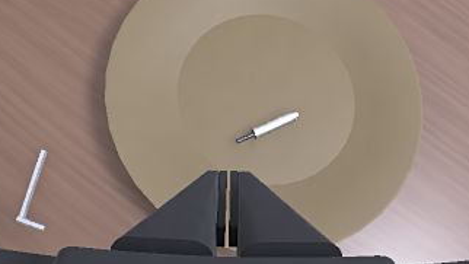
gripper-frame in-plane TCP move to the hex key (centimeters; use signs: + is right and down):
-14.3, 11.0
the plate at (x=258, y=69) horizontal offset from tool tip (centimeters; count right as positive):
1.9
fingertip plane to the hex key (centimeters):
13.9
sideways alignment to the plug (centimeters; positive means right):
2.7
